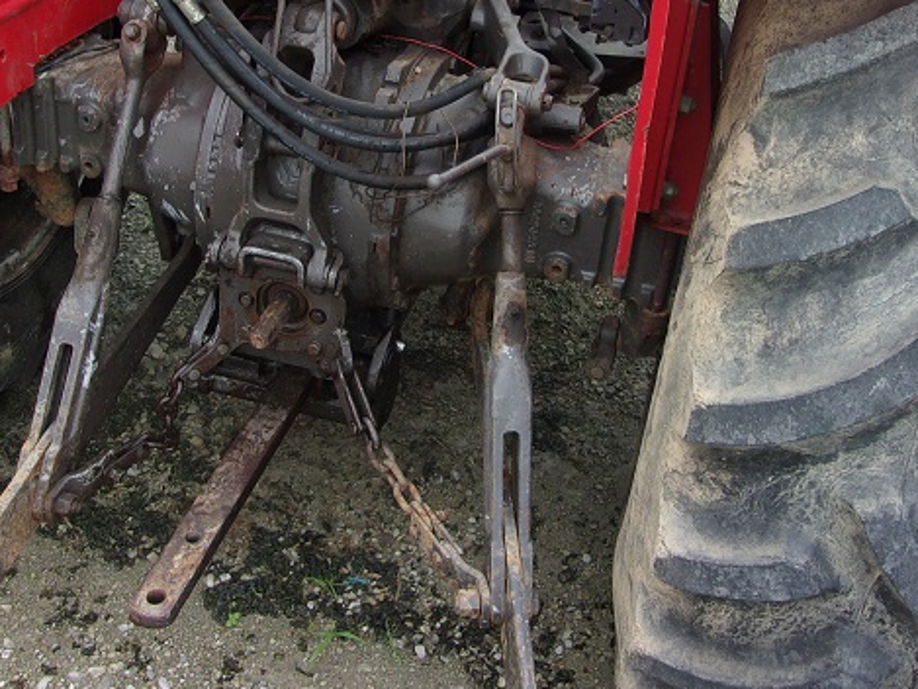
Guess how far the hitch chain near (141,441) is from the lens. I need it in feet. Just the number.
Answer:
7.5
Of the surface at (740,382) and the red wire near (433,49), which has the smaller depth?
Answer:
surface at (740,382)
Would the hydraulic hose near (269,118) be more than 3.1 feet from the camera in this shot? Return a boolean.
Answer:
true
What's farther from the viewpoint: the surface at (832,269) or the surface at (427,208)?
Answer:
surface at (427,208)
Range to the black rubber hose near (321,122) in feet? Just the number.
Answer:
7.0
